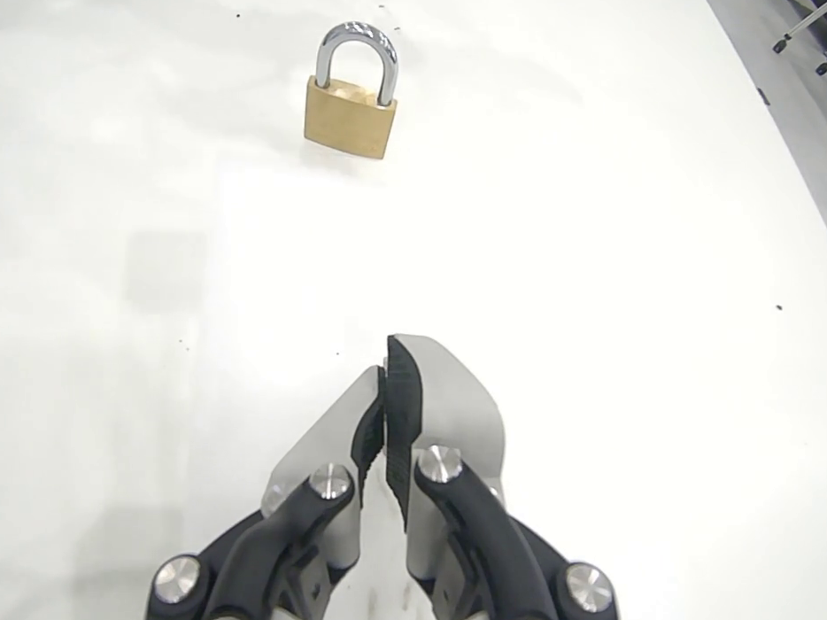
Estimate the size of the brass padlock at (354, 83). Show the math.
True span ≈ 5.9 cm
Opposite edges: (338, 149), (369, 25)
Span in the image = √((369 − 338)² + (149 − 25)²) = 128 px
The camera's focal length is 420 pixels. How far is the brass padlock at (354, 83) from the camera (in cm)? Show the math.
Depth = focal length × true span / span in the image = 420 × 5.9 / 128 = 19.4 cm
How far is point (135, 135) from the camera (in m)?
0.209
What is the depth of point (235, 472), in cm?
16.3
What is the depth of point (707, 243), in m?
0.258
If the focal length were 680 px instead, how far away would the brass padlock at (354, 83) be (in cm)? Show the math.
Depth = focal length × true span / span in the image = 680 × 5.9 / 128 = 31.3 cm
